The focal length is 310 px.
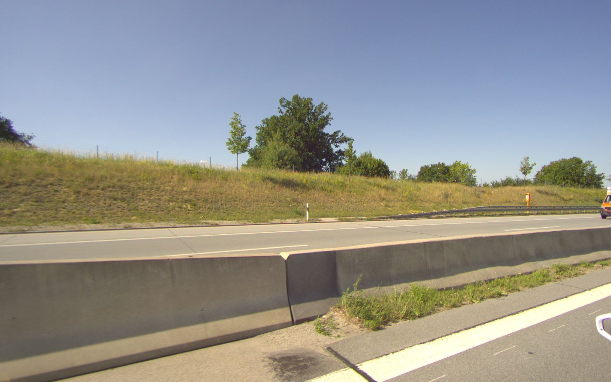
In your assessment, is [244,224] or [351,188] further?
[351,188]

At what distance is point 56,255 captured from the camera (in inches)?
302

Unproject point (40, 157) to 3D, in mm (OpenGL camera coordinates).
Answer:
(-17176, 2245, -20148)

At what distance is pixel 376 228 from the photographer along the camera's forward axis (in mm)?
14483

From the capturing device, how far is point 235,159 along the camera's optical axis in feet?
83.6

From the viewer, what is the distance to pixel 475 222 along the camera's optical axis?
63.3ft

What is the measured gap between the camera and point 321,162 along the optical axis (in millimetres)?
74233

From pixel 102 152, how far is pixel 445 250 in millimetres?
27542

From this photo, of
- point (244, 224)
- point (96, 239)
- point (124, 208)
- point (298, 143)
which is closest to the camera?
point (96, 239)

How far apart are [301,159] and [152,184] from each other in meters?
49.2

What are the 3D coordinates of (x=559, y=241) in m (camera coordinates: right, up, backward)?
(5.88, -1.07, -7.34)

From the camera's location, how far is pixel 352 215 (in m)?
21.5

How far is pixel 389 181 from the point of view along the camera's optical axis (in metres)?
33.6

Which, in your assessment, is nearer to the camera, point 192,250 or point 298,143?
point 192,250

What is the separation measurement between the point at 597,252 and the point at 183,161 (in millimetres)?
24889

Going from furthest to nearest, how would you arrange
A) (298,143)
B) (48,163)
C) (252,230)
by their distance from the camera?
(298,143), (48,163), (252,230)

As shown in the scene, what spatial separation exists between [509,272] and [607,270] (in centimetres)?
236

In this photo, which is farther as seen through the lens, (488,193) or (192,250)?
(488,193)

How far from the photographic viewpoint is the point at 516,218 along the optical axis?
22.2 meters

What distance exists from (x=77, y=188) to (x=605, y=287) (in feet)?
71.3

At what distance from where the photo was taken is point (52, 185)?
17233 millimetres

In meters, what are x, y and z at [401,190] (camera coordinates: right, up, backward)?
(9.46, 0.30, -31.65)

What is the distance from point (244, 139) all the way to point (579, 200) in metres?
49.8
